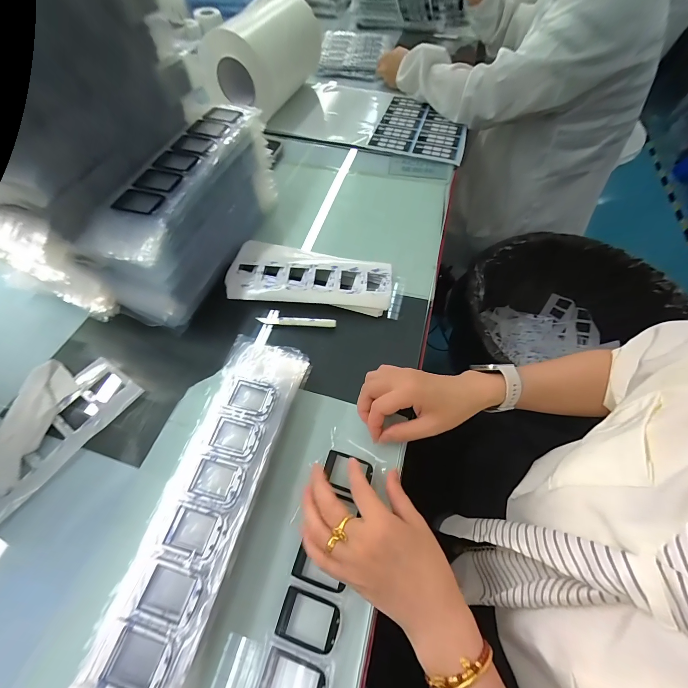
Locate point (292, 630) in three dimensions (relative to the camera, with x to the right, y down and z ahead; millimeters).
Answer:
(-44, 247, 260)

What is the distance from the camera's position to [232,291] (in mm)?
429

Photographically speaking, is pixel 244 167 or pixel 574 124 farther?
pixel 574 124

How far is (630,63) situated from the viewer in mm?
664

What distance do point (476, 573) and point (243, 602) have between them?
236 mm

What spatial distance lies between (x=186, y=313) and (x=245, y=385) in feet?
0.549

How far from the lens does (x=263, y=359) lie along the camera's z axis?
13.52 inches

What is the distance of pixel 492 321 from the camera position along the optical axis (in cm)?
101.0

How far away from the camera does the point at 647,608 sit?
167 millimetres

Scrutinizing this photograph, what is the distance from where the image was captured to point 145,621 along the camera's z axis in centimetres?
23.0

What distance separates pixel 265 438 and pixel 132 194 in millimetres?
313

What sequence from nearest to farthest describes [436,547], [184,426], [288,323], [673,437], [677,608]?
[677,608]
[673,437]
[436,547]
[184,426]
[288,323]

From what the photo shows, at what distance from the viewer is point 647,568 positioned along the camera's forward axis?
175 mm

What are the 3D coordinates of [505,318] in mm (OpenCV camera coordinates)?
(540, -85, 1012)

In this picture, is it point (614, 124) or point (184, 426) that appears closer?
point (184, 426)

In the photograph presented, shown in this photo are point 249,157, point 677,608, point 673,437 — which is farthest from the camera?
point 249,157

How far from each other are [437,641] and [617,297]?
98.4cm

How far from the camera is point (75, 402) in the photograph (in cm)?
37.7

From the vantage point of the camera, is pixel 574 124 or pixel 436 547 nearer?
pixel 436 547

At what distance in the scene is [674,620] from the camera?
158 millimetres

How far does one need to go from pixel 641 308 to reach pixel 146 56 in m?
1.168

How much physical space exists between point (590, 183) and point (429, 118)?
0.503 metres

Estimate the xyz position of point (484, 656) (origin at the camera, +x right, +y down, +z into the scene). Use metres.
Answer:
(0.102, 0.227, 0.220)
